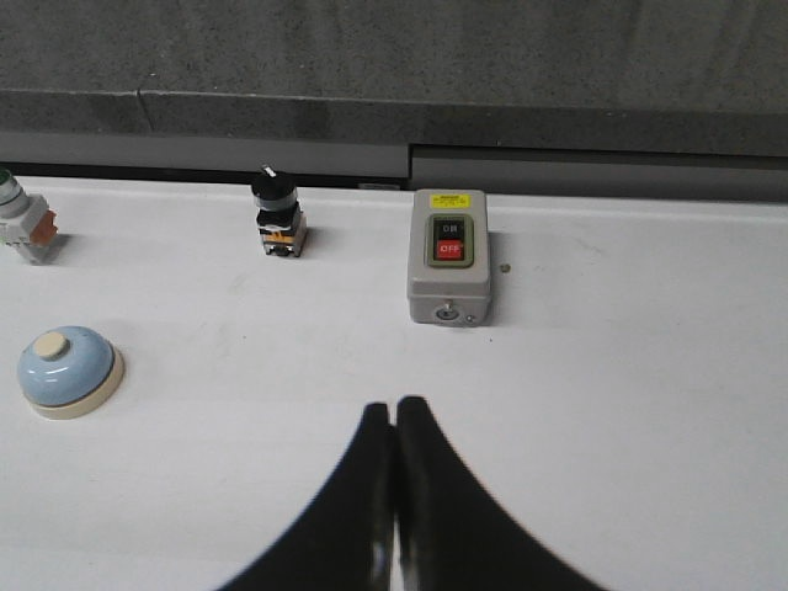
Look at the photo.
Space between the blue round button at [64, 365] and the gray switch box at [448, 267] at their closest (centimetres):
20 cm
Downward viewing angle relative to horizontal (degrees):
49 deg
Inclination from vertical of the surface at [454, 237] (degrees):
88 deg
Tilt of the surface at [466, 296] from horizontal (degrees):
89 deg
